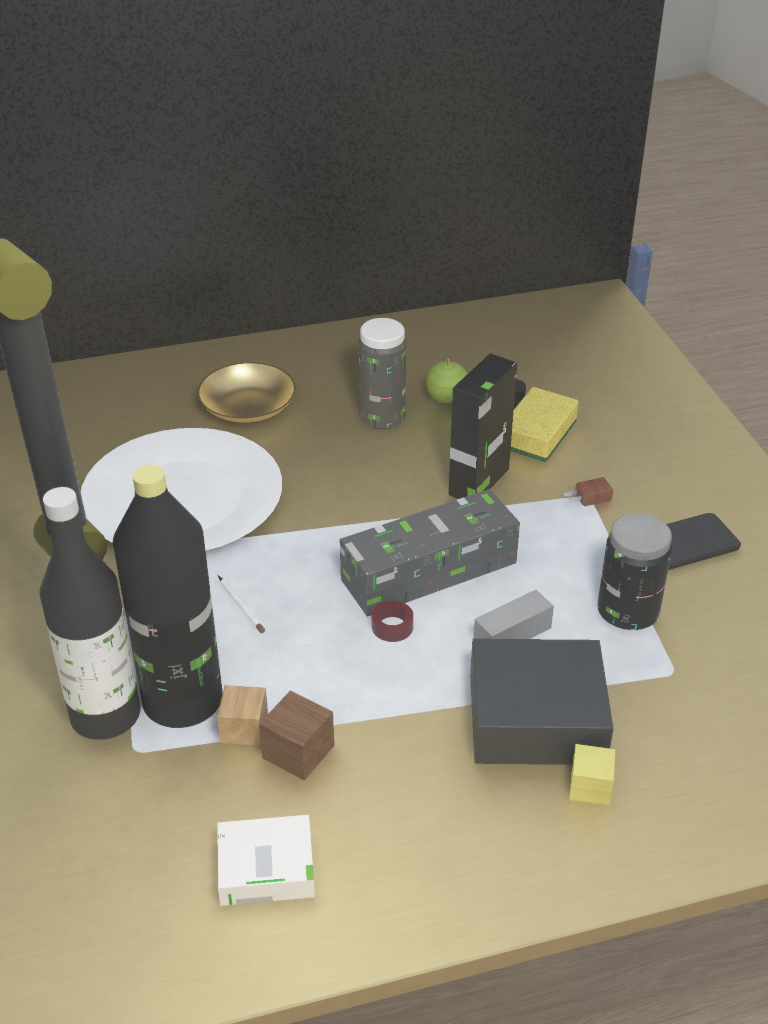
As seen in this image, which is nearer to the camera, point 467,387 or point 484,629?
point 484,629

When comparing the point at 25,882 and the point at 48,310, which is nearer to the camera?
the point at 25,882

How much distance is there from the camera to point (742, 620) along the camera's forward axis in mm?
1495

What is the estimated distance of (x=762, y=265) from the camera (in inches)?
154.29

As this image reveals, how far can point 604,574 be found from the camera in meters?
1.459

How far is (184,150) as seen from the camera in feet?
5.768

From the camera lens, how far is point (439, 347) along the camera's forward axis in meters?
1.940

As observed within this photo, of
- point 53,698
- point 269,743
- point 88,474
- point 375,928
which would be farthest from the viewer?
point 88,474

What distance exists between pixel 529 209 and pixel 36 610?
3.185 feet

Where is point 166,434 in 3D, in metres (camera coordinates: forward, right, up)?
(1.744, -0.295, 0.105)

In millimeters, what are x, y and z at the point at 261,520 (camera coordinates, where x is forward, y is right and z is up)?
(1605, -153, -11)

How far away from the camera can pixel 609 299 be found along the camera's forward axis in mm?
2046

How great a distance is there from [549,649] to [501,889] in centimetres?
27.1

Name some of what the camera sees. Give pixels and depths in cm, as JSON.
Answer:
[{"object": "pen", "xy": [241, 605], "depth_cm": 150.5}, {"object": "charger", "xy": [591, 492], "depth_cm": 164.2}]

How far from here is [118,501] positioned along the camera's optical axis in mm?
1651

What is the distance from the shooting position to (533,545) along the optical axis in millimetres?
1595

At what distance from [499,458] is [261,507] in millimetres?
314

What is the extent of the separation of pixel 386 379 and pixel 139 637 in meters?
0.580
